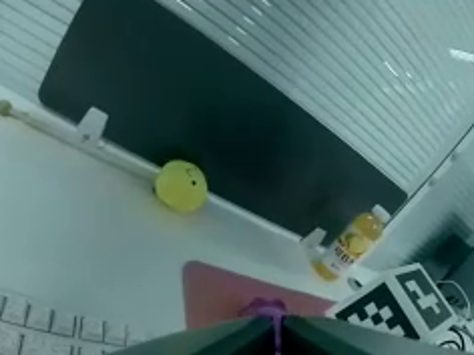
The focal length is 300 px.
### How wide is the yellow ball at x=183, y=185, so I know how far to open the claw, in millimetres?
85 mm

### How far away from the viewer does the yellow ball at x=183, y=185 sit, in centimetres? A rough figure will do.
45 cm

